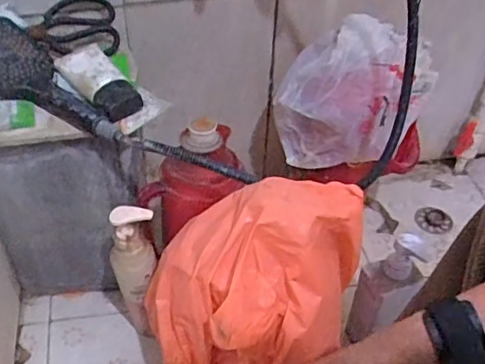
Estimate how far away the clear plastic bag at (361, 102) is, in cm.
84.7
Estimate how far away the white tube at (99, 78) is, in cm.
74.5
